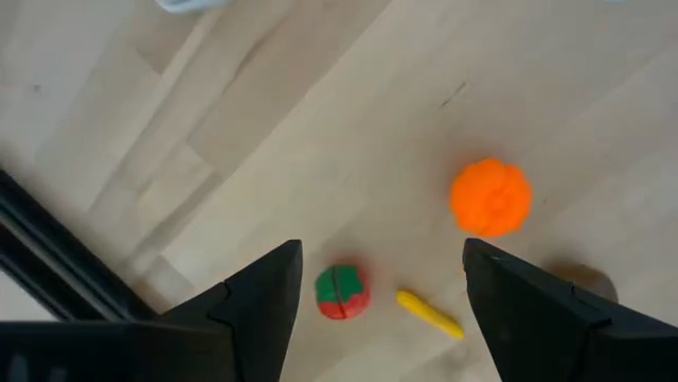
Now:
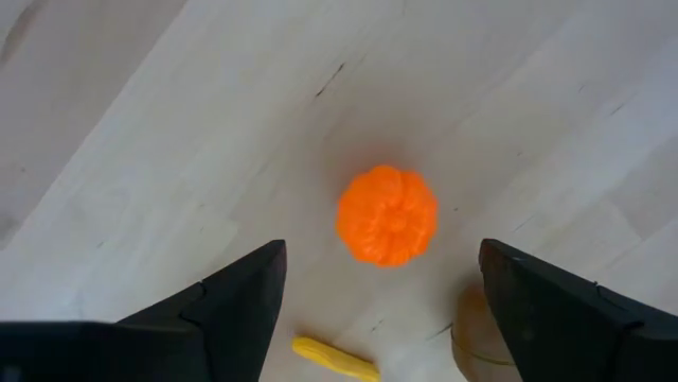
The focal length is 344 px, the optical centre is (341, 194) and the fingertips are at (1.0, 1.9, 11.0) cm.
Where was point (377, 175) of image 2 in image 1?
[485, 165]
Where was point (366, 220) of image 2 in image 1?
[473, 198]
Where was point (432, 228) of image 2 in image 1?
[527, 210]
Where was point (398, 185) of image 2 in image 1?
[502, 174]
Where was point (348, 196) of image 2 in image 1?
[460, 179]
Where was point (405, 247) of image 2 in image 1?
[503, 222]
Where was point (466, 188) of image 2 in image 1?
[559, 182]
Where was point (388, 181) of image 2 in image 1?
[493, 170]
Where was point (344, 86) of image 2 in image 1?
[463, 101]
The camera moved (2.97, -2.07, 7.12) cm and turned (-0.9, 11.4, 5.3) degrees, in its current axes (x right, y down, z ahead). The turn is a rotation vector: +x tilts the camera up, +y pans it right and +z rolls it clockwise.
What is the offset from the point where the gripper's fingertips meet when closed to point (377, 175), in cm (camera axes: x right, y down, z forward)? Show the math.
Match in image 1: (485, 165)
Lens distortion: small
With the camera's turn undone = (485, 165) rotated by (0.9, -11.4, -5.3) degrees = (407, 152)
Parallax in x = 407 - 377 = 30 px
Pixels from centre = 407 - 341 = 66 px
Depth = (focal length * move right - pixels from centre * move ahead) / parallax = (344 * 2.97 - 66 * 7.12) / 30 = (1021.68 - 469.92) / 30 = 551.76 / 30 = 18.4 cm
Right of the camera = (x - centre x) * depth / focal length = (377 - 341) * 18.4 / 344 = 1.9 cm
Down from the camera = (y - centre y) * depth / focal length = (175 - 194) * 18.4 / 344 = -1.0 cm
From the fingertips = (right, down, depth) - fingertips = (1.9, -1.0, 18.4) - (1.0, 1.9, 11.0) = (0.9, -2.9, 7.4) cm
Between the fingers? no
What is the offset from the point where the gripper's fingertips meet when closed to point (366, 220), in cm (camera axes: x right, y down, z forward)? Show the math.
Match in image 1: (473, 198)
Lens distortion: small
With the camera's turn undone = (473, 198) rotated by (0.9, -11.4, -5.3) degrees = (399, 184)
Parallax in y = 184 - 220 = -36 px
Pixels from centre = 184 - 194 = -10 px
Depth = (focal length * move down - pixels from centre * move ahead) / parallax = (344 * (-2.07) - (-10) * 7.12) / (-36) = (-712.08 - (-71.2)) / (-36) = -640.88 / (-36) = 17.8 cm
Right of the camera = (x - centre x) * depth / focal length = (366 - 341) * 17.8 / 344 = 1.3 cm
Down from the camera = (y - centre y) * depth / focal length = (220 - 194) * 17.8 / 344 = 1.3 cm
From the fingertips = (right, down, depth) - fingertips = (1.3, 1.3, 17.8) - (1.0, 1.9, 11.0) = (0.3, -0.6, 6.8) cm
Between the fingers? no
